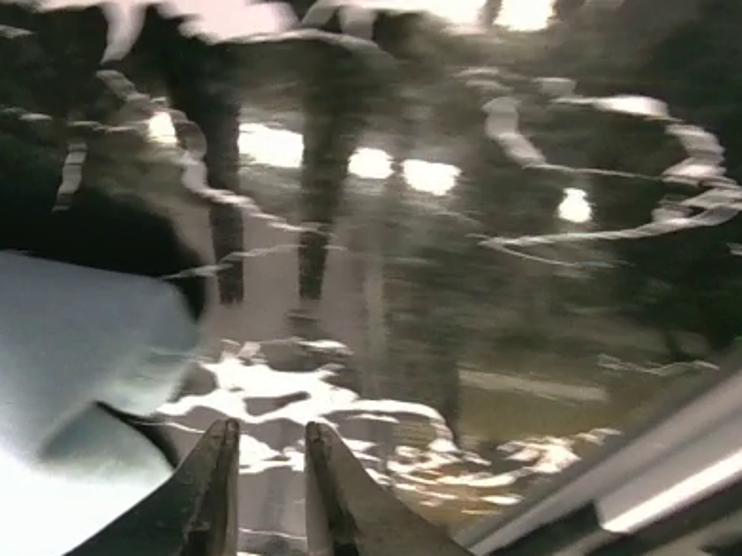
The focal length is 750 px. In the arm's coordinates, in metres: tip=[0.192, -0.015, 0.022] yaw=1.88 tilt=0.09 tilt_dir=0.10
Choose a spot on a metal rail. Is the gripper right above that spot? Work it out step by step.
Metal rail: pixel (689, 465)
Where the gripper would land: (271, 363)
Gap right in the image ~ 0.121 m
Gap up in the image ~ -0.066 m
Image right, in the arm's axes = (cos(yaw), sin(yaw)) = (cos(1.88), sin(1.88)) = (-0.304, 0.953)
Image up, in the arm's axes = (-sin(yaw), cos(yaw)) = (-0.953, -0.304)
Move = gap right * image right + gap up * image up = 0.121 * (-0.304, 0.953) + (-0.066) * (-0.953, -0.304) = (0.026, 0.135) m
New position = tip + move = (0.192, -0.015) + (0.026, 0.135) = (0.218, 0.120) m
Length of the move = sqrt(0.026**2 + 0.135**2) = 0.137 m
Lined up (within 0.02 m)? 0.137 >= 0.02, so no
